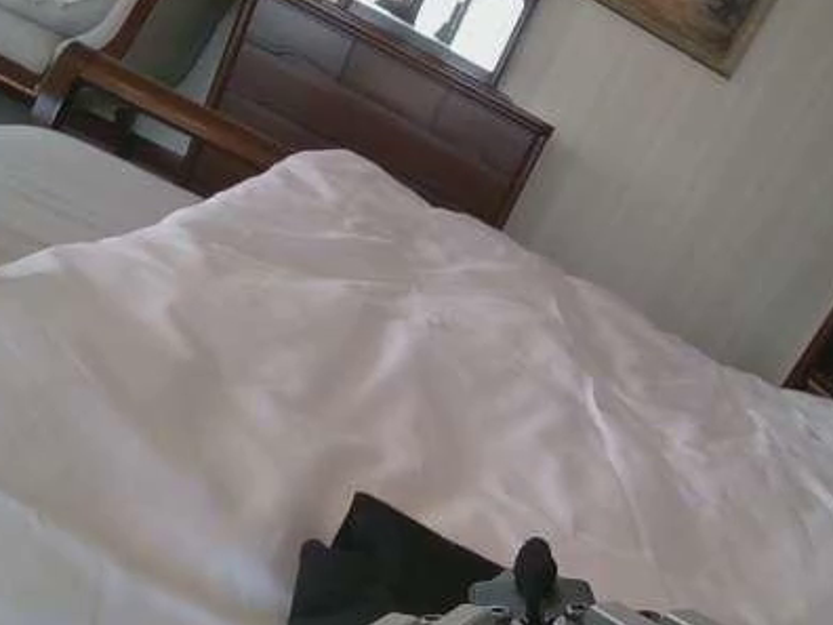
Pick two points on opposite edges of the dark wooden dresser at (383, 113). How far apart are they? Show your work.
True size ≈ 112.9 cm
Endpoints: (231, 37), (523, 183)
Size in the image = √((523 − 231)² + (183 − 37)²) = 326 px
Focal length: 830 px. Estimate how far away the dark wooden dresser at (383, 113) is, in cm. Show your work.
Distance = focal length × true size ÷ size in the image = 830 × 112.9 ÷ 326 = 287.4 cm
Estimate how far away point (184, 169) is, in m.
3.03
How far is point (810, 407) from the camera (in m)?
1.66
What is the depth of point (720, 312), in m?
3.75
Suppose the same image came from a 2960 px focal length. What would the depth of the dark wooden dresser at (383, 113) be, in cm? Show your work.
Distance = focal length × true size ÷ size in the image = 2960 × 112.9 ÷ 326 = 1025.1 cm
